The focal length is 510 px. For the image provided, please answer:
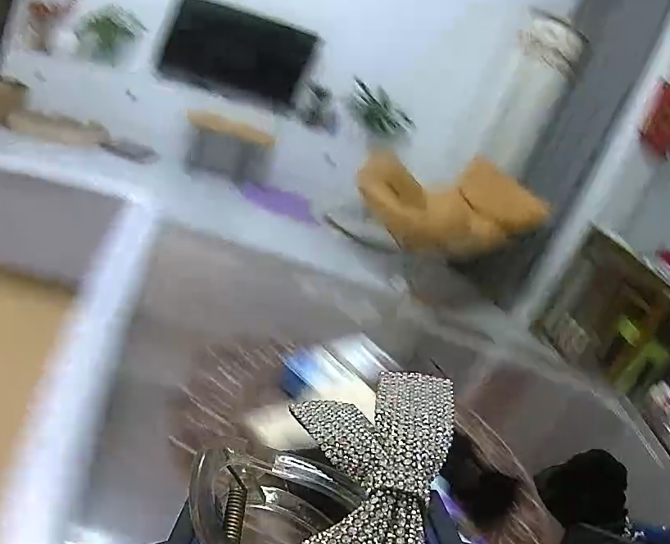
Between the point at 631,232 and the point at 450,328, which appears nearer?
the point at 450,328

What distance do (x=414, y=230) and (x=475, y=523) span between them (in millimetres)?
1827

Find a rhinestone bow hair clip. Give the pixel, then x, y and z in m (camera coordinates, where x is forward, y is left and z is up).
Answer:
[369, 528], at (0.106, -0.009, -0.059)

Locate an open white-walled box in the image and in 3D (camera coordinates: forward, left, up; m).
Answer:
[114,299], at (0.266, 0.124, -0.012)

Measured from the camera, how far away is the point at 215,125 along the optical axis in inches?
101.28

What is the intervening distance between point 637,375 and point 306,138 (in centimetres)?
217.1

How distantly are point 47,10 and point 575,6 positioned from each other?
332.6cm

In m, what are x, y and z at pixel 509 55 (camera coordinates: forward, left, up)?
(2.867, -1.093, 1.411)

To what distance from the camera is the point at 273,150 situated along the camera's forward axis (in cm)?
288.7

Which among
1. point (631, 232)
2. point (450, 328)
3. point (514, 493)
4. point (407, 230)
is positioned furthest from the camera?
point (631, 232)

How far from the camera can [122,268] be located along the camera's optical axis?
0.986ft

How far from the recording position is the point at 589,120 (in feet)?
8.30

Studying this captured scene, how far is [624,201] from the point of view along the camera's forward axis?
2420mm

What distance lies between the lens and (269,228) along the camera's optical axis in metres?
2.37

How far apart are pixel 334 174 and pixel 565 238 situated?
53.98 inches

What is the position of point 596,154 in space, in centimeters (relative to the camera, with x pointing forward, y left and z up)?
(246.0, -141.6, 70.0)

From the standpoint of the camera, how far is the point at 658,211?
96.74 inches

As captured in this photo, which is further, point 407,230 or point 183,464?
point 407,230

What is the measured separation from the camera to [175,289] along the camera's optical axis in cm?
51.1
